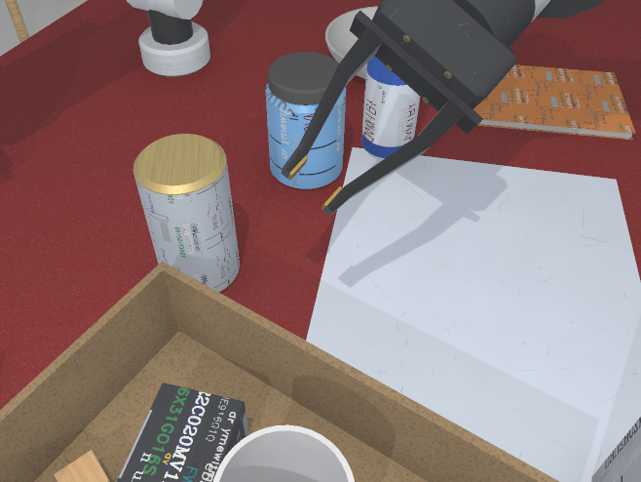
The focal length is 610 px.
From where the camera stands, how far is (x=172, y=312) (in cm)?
45.0

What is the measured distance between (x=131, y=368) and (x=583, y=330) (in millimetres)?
342

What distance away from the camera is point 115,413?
42.2 cm

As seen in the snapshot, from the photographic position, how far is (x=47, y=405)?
369mm

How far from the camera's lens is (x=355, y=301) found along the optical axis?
0.49m

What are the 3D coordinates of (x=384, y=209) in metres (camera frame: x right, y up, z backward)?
(0.060, 0.030, -0.568)

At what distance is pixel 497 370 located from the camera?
0.45 meters

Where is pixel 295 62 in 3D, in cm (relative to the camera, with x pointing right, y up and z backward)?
(-2.2, 15.8, -53.3)

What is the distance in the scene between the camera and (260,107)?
0.68 m

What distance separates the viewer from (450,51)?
0.37 meters

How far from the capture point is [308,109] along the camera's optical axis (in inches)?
20.27

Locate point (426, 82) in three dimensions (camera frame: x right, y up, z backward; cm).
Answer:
(6.8, 10.2, -38.8)

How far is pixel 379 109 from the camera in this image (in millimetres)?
579
